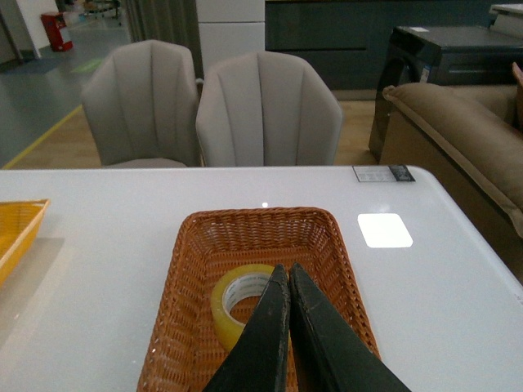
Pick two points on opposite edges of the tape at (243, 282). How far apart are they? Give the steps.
Real size: about 9.8 cm
Opposite edges: (216, 333), (250, 264)
Size in the image = sqrt((250 - 216)^2 + (333 - 264)^2) = 77 px
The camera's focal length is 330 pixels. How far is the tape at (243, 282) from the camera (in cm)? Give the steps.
Depth = focal length * real size / size in the image = 330 * 9.8 / 77 = 42.0 cm
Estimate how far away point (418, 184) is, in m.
0.742
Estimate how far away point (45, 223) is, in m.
0.625
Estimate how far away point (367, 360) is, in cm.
6.3
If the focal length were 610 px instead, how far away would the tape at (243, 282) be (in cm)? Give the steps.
Depth = focal length * real size / size in the image = 610 * 9.8 / 77 = 77.6 cm
